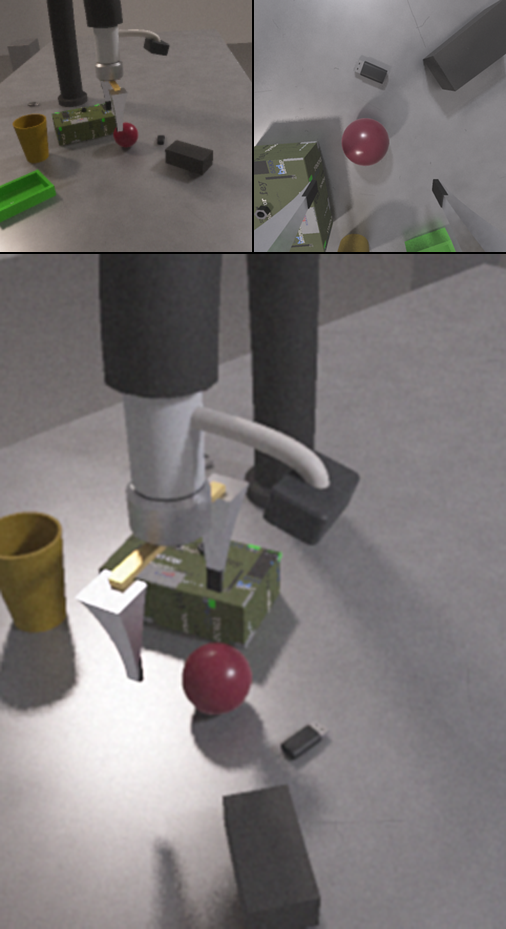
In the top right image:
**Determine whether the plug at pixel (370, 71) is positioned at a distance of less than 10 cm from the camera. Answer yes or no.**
No

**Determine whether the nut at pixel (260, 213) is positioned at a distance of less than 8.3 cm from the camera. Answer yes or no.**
No

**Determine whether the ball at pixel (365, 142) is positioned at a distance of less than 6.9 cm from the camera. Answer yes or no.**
No

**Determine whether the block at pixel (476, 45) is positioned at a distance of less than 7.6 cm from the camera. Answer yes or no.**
No

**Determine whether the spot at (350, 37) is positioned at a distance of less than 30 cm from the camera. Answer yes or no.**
Yes

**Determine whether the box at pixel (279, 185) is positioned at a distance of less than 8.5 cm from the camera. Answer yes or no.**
No

